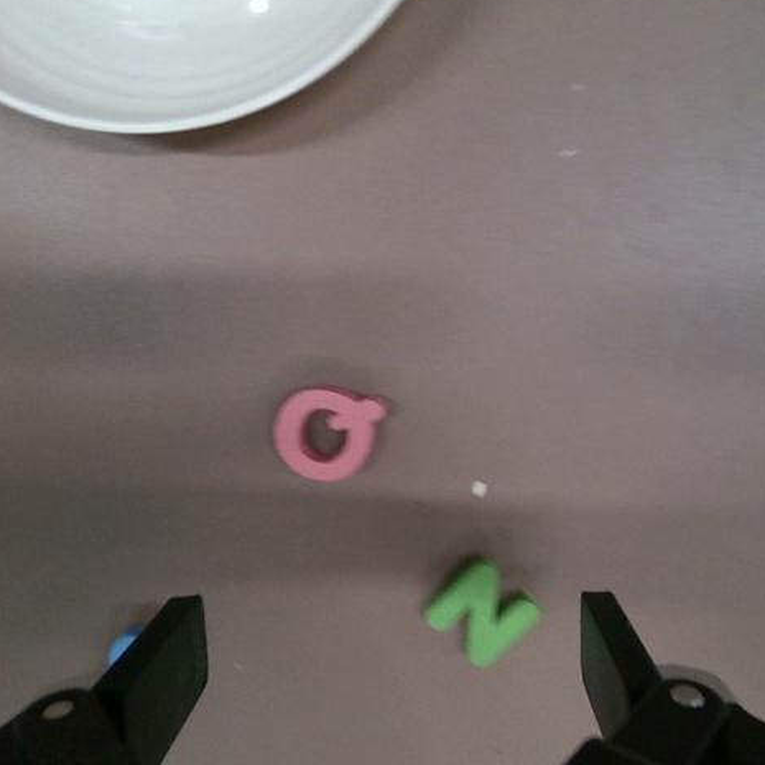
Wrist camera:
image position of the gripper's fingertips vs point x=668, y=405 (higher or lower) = lower
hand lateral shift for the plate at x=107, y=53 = left: 9 centimetres
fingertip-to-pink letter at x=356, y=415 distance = 7 centimetres
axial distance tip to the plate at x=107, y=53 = 5 centimetres
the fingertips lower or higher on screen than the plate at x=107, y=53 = lower
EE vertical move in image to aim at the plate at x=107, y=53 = up
